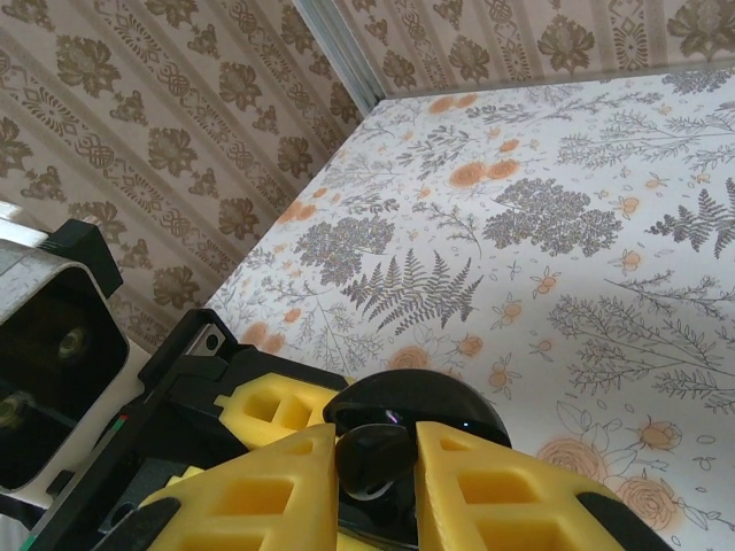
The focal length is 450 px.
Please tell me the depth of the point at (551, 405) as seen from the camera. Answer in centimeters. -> 30.0
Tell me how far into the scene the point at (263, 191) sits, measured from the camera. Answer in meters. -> 0.727
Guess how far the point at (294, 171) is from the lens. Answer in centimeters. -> 75.7
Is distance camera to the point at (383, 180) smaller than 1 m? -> Yep.
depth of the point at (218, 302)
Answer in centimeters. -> 60.9
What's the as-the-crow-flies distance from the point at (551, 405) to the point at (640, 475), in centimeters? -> 6.3
